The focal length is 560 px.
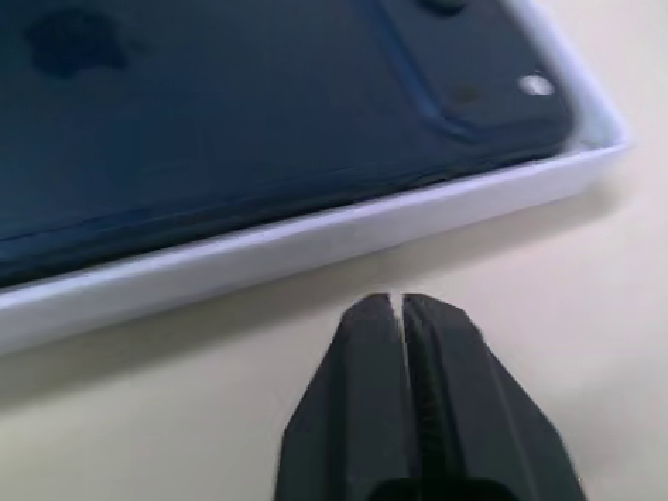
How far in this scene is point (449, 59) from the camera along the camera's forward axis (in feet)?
0.420

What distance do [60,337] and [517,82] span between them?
11.1cm

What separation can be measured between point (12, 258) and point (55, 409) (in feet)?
0.088

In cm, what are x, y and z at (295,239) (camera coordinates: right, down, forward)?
(-0.7, -0.2, 9.7)

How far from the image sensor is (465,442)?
0.060m

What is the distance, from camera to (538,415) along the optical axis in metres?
0.067

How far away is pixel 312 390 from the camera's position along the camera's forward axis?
0.072 metres

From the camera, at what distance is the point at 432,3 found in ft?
0.445

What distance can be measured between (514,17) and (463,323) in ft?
0.334

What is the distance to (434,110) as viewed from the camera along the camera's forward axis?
11.9 cm

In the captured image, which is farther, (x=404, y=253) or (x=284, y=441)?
(x=404, y=253)

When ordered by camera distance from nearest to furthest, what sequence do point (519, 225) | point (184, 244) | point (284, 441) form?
point (284, 441) → point (184, 244) → point (519, 225)

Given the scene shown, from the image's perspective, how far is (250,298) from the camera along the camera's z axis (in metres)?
0.104

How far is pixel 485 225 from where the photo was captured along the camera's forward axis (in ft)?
0.418

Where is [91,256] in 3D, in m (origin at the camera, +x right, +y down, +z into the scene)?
(-0.036, 0.001, 0.084)

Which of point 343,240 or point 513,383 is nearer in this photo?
point 513,383

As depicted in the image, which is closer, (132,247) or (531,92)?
(132,247)

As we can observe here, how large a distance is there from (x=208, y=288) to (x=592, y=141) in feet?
0.331

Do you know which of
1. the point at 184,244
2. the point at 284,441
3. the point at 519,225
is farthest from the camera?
the point at 519,225

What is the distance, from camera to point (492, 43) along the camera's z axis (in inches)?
5.37

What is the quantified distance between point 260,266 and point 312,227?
0.012 metres

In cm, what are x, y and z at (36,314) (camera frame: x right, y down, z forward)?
(-4.5, 1.0, 8.4)
